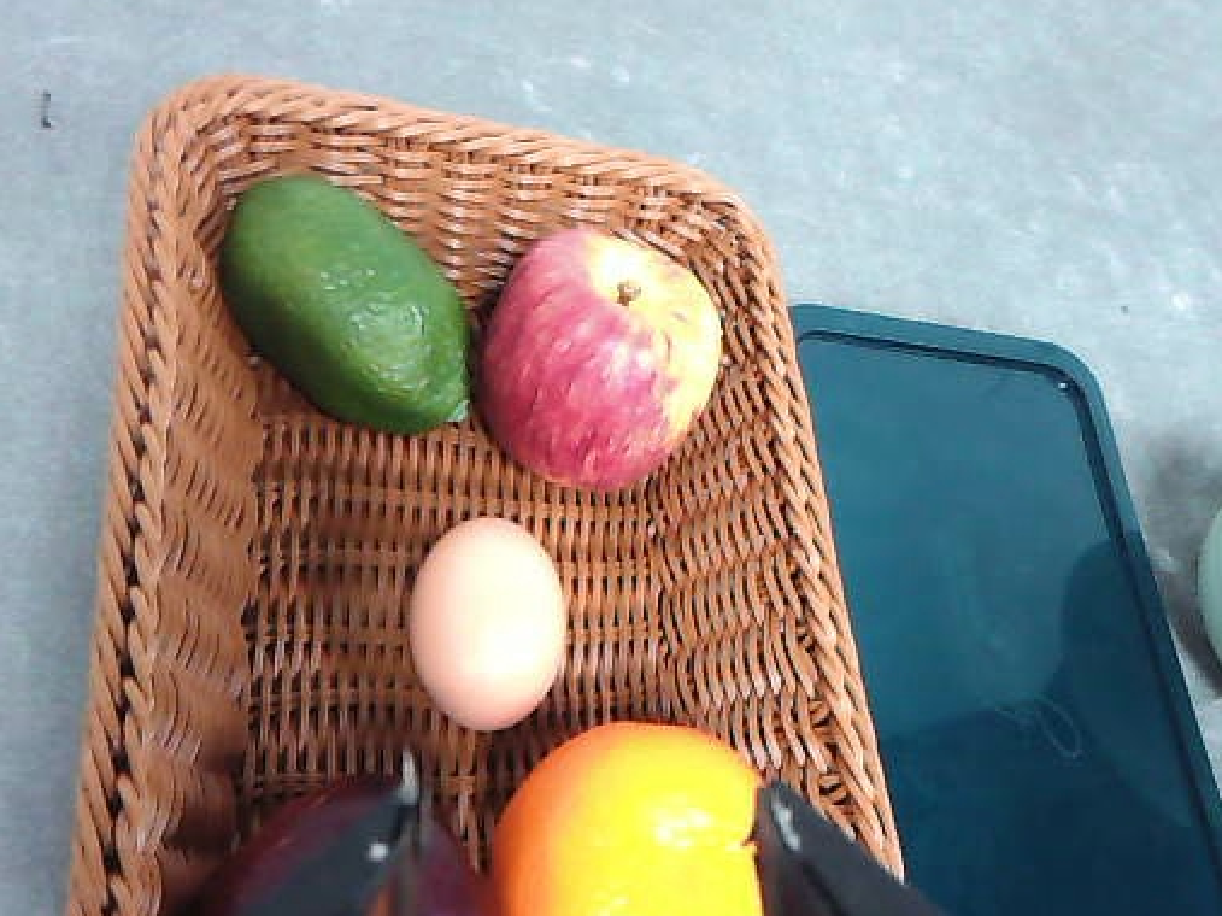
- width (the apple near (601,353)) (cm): 6.6
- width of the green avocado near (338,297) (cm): 5.4
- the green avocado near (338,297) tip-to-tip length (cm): 8.4
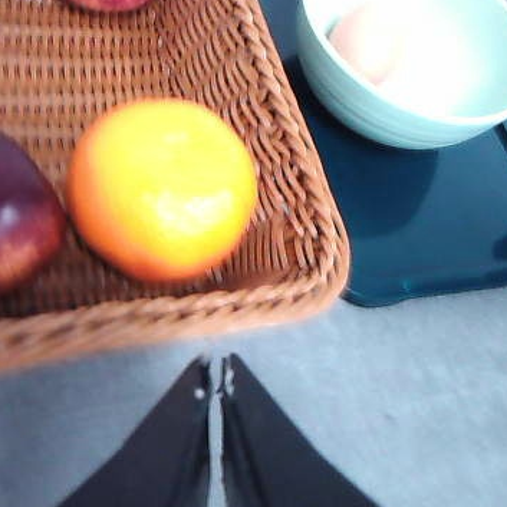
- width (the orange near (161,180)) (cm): 7.3
